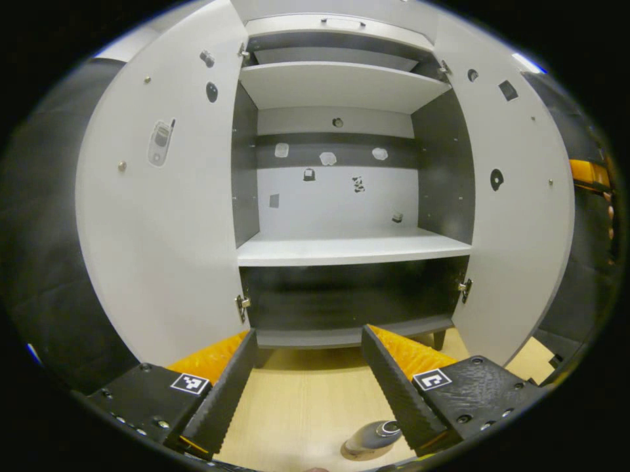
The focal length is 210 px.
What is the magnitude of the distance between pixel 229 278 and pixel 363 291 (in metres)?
0.38

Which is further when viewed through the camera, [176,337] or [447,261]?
[447,261]

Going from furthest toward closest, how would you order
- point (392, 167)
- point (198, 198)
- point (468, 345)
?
point (392, 167), point (468, 345), point (198, 198)

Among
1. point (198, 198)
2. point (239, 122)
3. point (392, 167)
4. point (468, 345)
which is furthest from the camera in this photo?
point (392, 167)

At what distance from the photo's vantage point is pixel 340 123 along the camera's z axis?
0.54m

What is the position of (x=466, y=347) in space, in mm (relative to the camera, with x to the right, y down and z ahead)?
(304, 247, 276)

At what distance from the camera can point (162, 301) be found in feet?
0.43

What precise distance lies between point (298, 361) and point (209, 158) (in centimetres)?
49.8

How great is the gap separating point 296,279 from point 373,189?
37.1 centimetres

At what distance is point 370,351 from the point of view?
4.60 inches

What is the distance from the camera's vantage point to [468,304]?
31.2cm

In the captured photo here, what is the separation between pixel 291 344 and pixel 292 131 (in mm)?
603

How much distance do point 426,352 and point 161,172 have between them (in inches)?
9.28

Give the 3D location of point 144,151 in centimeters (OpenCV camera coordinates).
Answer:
(-12.6, -7.3, 10.5)

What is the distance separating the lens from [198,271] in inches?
7.81

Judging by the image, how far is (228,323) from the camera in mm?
254

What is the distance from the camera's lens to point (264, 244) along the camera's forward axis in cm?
42.2

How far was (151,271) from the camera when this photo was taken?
0.12 metres

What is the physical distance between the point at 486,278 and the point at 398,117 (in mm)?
582

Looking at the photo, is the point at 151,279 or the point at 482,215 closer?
the point at 151,279

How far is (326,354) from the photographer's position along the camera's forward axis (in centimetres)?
43.8

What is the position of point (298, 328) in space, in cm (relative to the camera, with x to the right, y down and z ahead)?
(-3.4, 21.6, 39.1)

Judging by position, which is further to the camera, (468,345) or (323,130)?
(323,130)
